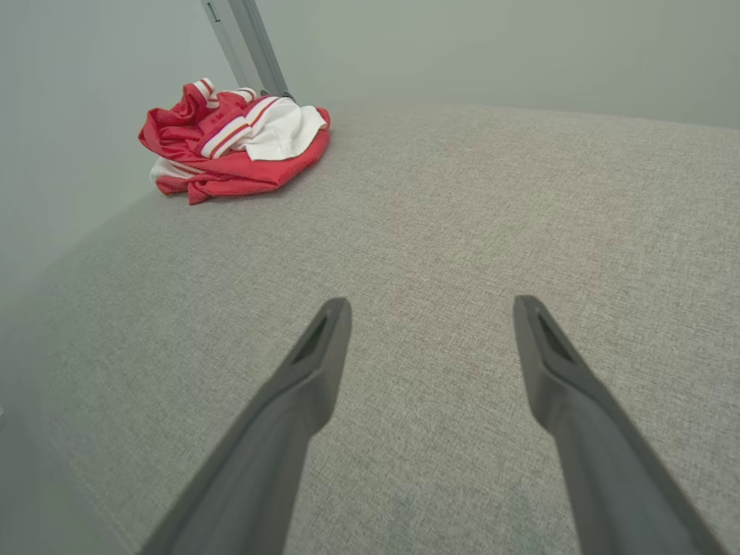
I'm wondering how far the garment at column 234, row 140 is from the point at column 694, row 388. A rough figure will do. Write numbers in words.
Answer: Sixteen inches
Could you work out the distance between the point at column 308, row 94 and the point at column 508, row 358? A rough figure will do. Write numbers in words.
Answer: Thirty-nine inches
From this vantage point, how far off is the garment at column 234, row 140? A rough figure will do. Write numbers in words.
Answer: Sixteen inches
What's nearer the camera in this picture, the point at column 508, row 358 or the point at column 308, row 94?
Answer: The point at column 508, row 358
